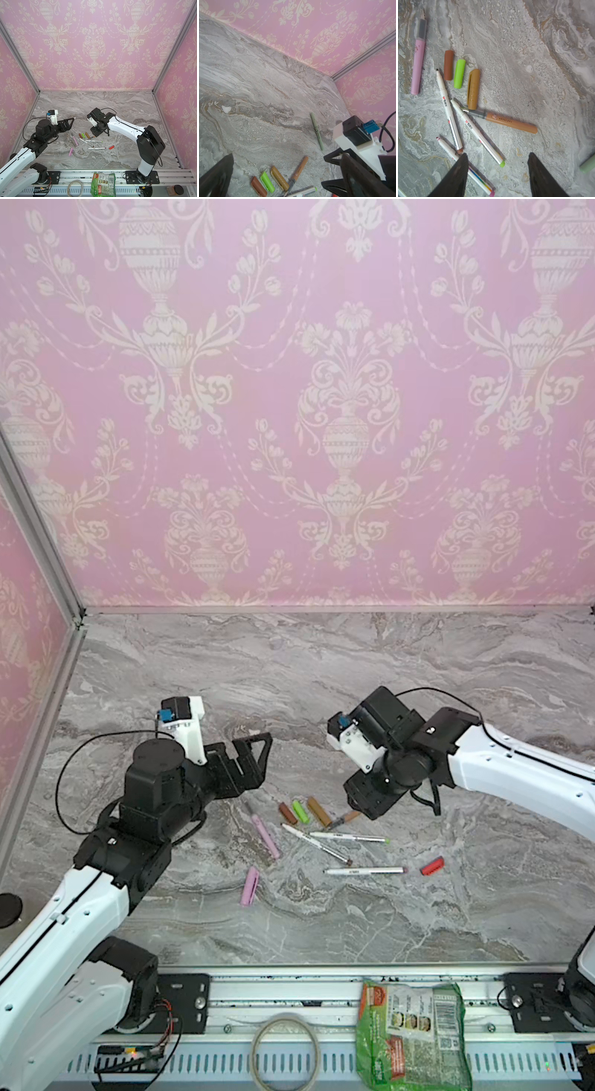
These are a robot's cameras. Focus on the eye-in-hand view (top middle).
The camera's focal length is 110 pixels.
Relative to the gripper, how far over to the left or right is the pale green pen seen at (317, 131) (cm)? It comes to 11.7 centimeters right.
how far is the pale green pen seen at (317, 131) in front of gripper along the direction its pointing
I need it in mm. Approx. 262 millimeters.
